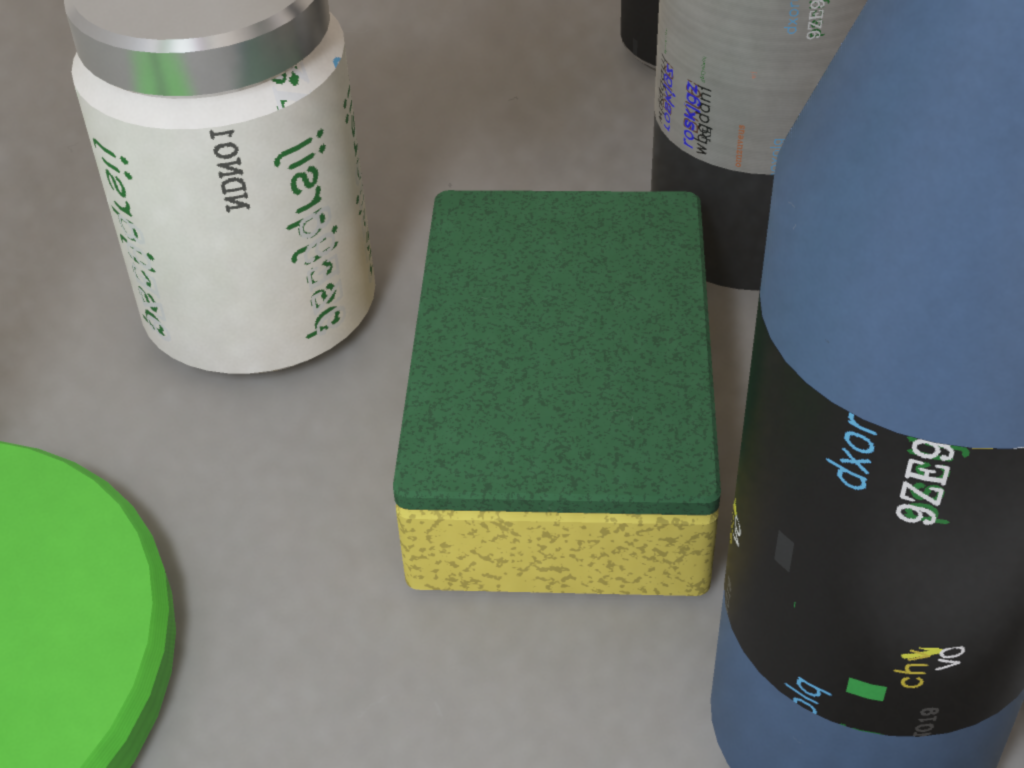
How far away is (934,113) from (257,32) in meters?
0.178

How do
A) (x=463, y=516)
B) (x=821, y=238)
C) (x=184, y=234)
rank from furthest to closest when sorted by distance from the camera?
(x=184, y=234)
(x=463, y=516)
(x=821, y=238)

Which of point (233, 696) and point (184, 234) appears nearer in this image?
point (233, 696)

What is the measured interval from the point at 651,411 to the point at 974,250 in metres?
0.142

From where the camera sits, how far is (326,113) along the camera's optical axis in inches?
13.27

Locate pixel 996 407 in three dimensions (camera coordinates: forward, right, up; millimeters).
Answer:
(194, 66, -3)

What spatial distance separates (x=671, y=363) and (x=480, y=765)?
10.0 cm

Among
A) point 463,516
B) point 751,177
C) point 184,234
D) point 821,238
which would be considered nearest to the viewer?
point 821,238

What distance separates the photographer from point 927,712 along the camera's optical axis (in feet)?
0.810

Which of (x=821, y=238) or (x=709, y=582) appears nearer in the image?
(x=821, y=238)

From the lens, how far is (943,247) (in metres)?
0.182

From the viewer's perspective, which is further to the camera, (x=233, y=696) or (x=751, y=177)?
(x=751, y=177)

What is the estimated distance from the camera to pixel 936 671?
238 mm

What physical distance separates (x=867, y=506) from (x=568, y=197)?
178 mm

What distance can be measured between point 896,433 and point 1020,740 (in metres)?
0.126

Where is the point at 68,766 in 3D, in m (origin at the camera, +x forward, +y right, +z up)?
(0.283, -0.088, -0.076)

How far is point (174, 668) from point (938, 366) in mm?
192

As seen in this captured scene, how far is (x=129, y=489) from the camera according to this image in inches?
13.92

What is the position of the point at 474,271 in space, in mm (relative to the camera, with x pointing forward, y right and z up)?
(355, -9, 28)

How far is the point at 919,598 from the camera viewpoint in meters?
0.225

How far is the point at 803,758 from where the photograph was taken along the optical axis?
26.8cm

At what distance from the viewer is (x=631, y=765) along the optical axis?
0.295 meters

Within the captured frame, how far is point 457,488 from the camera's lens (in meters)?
0.304
